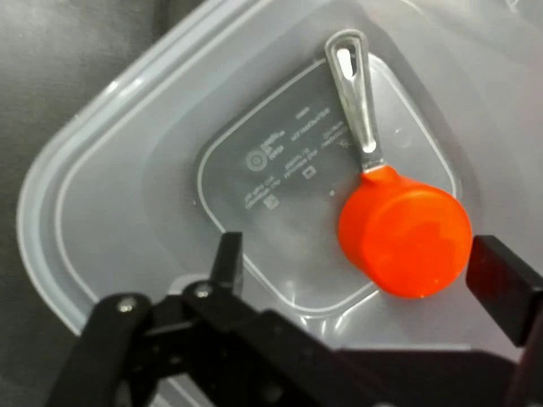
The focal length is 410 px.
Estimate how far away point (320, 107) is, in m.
0.201
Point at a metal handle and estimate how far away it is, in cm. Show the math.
Location: (357, 102)
Edge pixels: (343, 29), (363, 171)
Apparent size = √((363 - 343)² + (171 - 29)²) = 143 px
True size ≈ 6.8 cm
Distance from the camera = focal length × true size / apparent size = 410 × 6.8 / 143 = 19.5 cm
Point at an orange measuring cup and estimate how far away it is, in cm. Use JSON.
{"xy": [411, 242], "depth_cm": 18.0}
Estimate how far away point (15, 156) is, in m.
0.193
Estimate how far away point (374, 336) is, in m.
0.234
